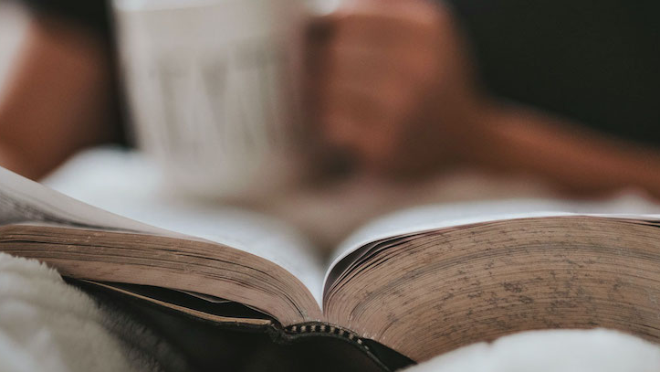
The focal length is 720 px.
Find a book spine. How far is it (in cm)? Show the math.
Position in the image: (325, 332)
Edge pixels: (285, 327), (366, 345)
Size in pixels = sqrt((366 - 285)^2 + (345 - 327)^2) = 83 px
Physical size: about 2.5 cm
Distance from the camera = focal length * physical size / size in pixels = 720 * 2.5 / 83 = 21.7 cm
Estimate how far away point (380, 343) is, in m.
0.223
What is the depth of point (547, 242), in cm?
21.8
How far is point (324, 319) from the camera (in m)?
0.225
